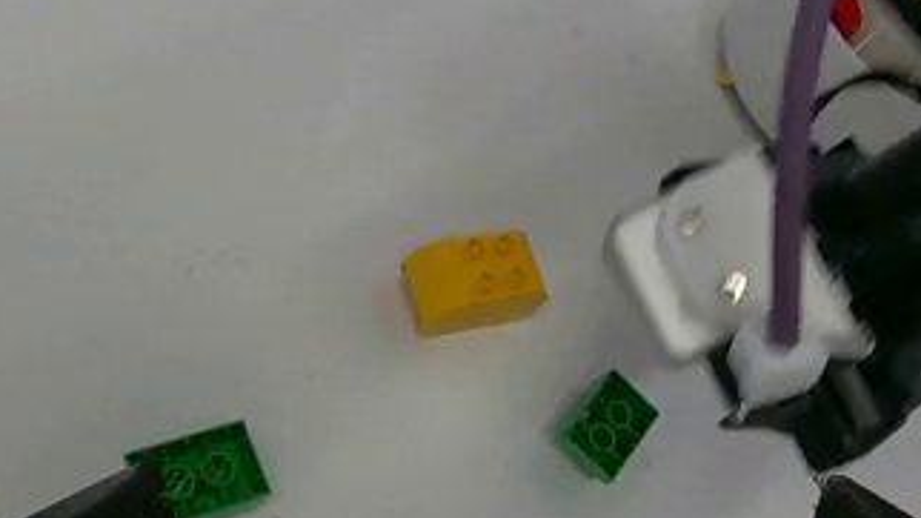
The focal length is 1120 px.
**Question:** How wide does the hand have to open to take the yellow brick?
**Answer:** 4.0 cm

**Question:** Check the length of the yellow brick.
**Answer:** 5.9 cm

**Question:** Compute the depth of the yellow brick in camera coordinates.
**Answer:** 48.7 cm

